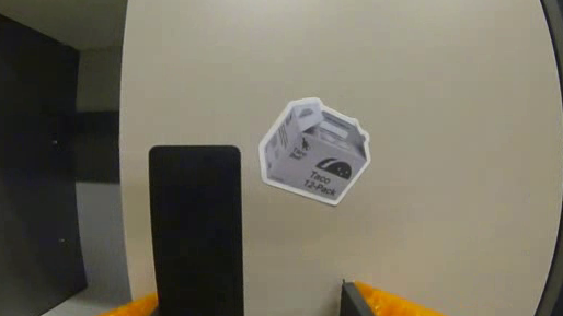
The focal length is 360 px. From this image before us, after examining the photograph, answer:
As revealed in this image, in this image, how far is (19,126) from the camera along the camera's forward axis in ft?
1.079

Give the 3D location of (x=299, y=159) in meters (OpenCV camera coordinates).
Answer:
(0.008, 0.001, 0.155)

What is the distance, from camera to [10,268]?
0.973 feet

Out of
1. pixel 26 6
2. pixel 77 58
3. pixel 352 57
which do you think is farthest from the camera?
pixel 77 58

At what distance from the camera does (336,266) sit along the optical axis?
15.8cm

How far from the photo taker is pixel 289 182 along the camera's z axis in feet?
0.509

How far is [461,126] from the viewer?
0.160 m

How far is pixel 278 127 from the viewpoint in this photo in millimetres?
154

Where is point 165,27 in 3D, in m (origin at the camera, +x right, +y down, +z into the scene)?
(-0.054, -0.070, 0.149)

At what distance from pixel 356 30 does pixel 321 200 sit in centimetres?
9.3

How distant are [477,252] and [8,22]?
498 millimetres

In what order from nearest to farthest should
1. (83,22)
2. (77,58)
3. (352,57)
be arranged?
(352,57), (83,22), (77,58)

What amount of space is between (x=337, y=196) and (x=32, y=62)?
1.358 ft

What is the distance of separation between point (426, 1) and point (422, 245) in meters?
0.142

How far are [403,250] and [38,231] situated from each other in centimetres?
42.2

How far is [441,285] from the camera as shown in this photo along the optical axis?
6.41 inches

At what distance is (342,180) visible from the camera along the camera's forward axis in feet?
0.515

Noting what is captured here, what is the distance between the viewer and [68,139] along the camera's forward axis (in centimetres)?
43.2

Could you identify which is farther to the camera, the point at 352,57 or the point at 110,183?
the point at 110,183

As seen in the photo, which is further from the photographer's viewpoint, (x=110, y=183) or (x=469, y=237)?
(x=110, y=183)

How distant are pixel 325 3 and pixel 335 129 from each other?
0.229 feet

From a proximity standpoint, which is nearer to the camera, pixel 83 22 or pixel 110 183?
pixel 83 22

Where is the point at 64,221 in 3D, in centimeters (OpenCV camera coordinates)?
(-30.2, 10.8, 41.7)
